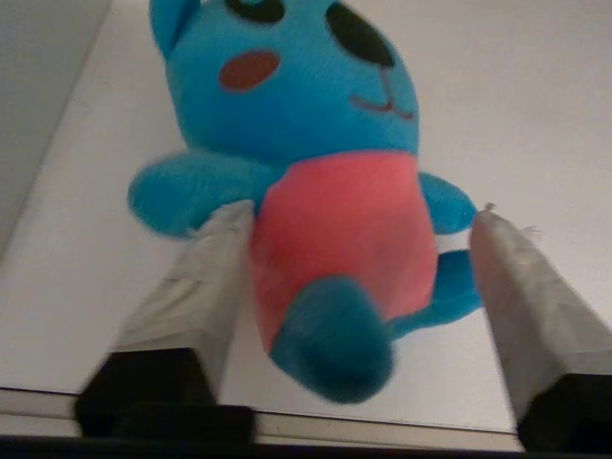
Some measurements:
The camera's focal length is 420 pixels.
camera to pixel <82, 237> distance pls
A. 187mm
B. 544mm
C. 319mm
A

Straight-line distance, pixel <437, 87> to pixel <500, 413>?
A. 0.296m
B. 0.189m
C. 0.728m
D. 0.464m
B

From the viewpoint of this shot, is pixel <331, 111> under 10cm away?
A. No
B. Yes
A

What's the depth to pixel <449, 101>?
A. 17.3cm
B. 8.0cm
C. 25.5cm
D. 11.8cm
C

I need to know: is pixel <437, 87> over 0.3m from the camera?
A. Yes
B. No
B

